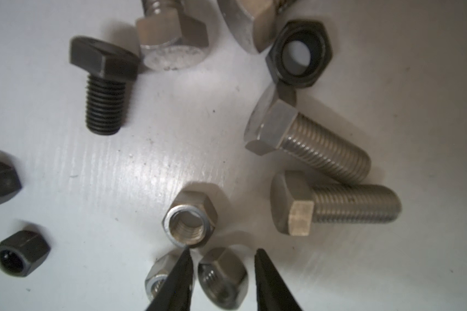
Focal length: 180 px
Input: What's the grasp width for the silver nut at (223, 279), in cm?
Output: 2.4 cm
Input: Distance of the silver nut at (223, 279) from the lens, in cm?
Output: 9.1 cm
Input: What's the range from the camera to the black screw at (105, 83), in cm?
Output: 7.3 cm
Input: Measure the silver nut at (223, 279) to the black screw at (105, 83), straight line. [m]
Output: 0.098 m
